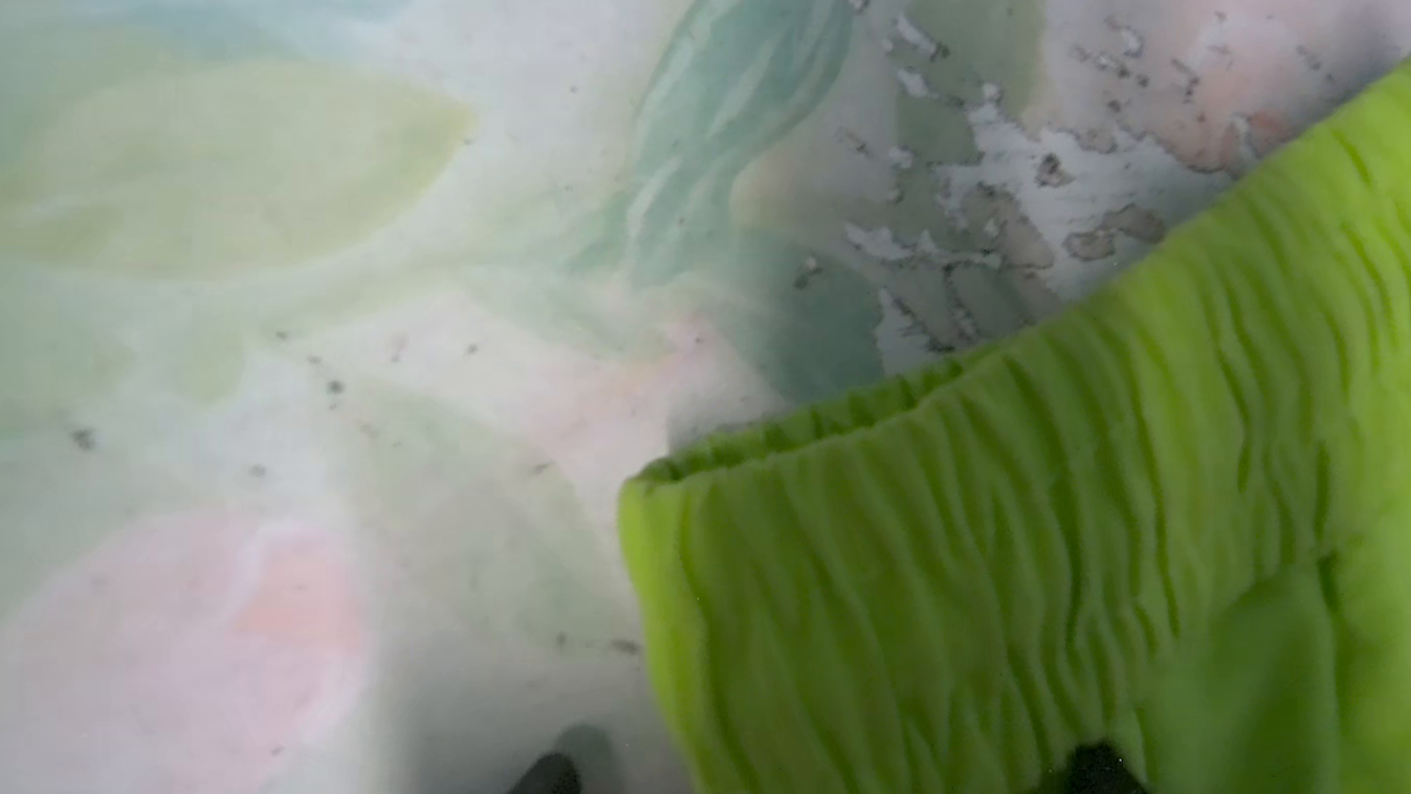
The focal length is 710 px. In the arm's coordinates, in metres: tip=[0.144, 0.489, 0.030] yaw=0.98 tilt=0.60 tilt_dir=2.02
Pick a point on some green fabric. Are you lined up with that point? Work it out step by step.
Green fabric: at (1350, 522)
Going straight down, the gripper lands at: (805, 785)
Gap right in the image ≈ 0.097 m
Gap up in the image ≈ 0.029 m
Image right, in the arm's axes = (cos(yaw), sin(yaw)) = (cos(0.98), sin(0.98)) = (0.557, 0.830)
Image up, in the arm's axes = (-sin(yaw), cos(yaw)) = (-0.830, 0.557)
Move = gap right * image right + gap up * image up = 0.097 * (0.557, 0.830) + 0.029 * (-0.830, 0.557) = (0.030, 0.097) m
Target = tip + move = (0.144, 0.489) + (0.030, 0.097) = (0.174, 0.586) m
Length of the move = sqrt(0.030^2 + 0.097^2) = 0.102 m
Lined up (within 0.02 m)? 0.102 >= 0.02, so no
